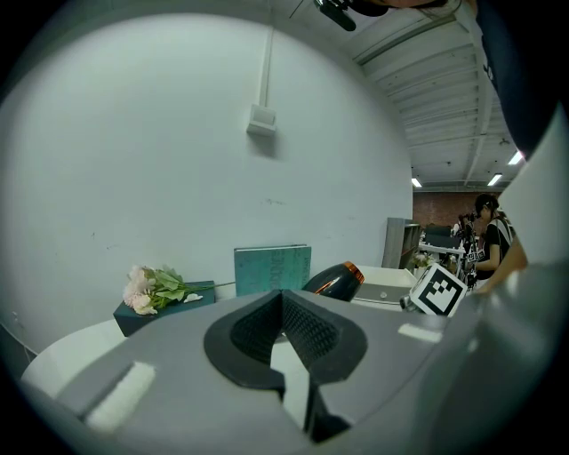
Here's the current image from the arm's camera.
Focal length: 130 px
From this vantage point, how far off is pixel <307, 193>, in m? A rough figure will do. approximately 0.49 metres
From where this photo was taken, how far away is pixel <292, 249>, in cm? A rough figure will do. approximately 42 centimetres
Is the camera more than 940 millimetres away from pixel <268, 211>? no
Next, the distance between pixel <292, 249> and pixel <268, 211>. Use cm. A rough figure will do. approximately 14 centimetres
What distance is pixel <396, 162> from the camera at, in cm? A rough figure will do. approximately 91 centimetres
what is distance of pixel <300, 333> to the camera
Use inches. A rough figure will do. approximately 3 inches
